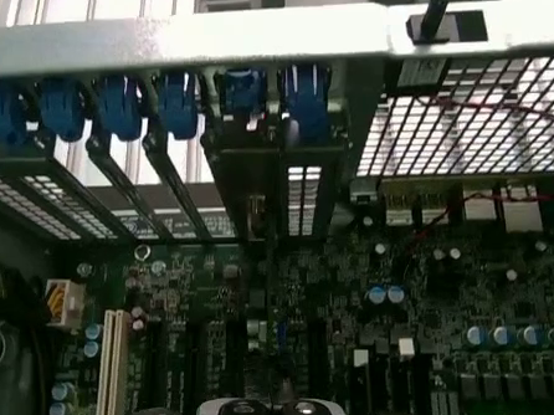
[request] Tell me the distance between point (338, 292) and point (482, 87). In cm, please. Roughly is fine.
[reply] 13 centimetres
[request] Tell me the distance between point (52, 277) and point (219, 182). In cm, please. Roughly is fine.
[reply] 13 centimetres
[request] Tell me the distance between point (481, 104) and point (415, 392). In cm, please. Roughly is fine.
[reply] 14 centimetres
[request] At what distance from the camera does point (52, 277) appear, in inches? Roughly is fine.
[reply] 10 inches
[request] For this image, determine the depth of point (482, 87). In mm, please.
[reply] 157 millimetres
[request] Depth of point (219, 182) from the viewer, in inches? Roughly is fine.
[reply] 7 inches
